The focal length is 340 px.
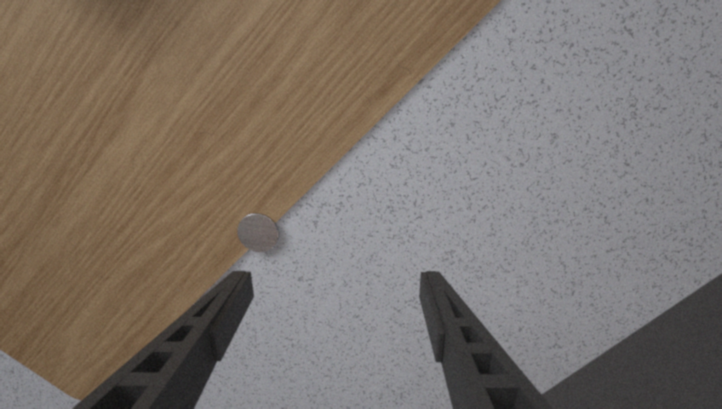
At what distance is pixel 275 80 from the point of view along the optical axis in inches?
6.65

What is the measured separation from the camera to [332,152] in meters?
0.179

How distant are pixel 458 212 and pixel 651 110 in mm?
104

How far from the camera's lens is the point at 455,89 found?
16.8 centimetres

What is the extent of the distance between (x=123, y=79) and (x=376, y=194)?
0.141m

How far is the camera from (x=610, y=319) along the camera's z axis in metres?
0.205

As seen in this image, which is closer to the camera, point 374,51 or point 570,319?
point 374,51

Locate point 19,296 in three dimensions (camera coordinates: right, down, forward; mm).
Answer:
(-215, 58, 215)

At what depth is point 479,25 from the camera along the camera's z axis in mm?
159

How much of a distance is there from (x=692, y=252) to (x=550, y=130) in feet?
0.362

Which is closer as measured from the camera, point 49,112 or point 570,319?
point 49,112

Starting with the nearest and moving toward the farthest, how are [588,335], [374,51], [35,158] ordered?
[374,51] < [35,158] < [588,335]

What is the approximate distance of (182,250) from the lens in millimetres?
200

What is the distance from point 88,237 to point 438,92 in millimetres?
214

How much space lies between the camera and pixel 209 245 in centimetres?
19.9

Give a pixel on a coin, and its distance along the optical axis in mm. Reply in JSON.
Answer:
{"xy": [258, 232], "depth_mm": 193}

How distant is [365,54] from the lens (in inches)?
6.44

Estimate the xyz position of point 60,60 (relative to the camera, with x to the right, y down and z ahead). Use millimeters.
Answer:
(-150, -72, 170)
